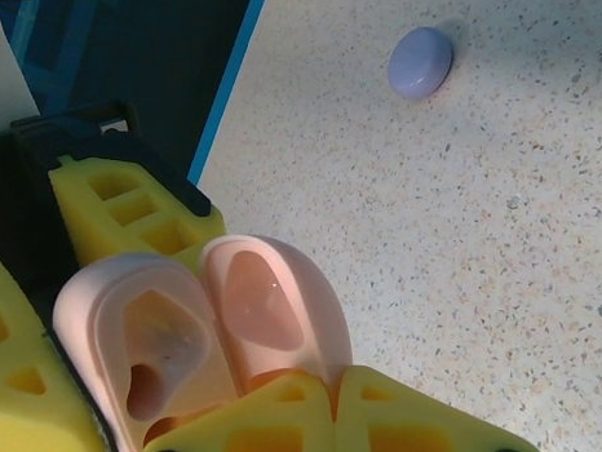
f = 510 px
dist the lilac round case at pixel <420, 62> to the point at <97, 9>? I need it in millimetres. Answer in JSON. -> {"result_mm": 465}
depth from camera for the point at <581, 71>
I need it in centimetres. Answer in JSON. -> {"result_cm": 24.6}
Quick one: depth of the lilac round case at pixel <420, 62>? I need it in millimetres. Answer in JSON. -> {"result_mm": 321}
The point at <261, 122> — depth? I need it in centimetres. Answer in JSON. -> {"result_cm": 55.0}
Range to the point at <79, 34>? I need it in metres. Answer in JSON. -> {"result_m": 0.617}
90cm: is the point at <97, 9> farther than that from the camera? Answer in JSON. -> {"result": false}
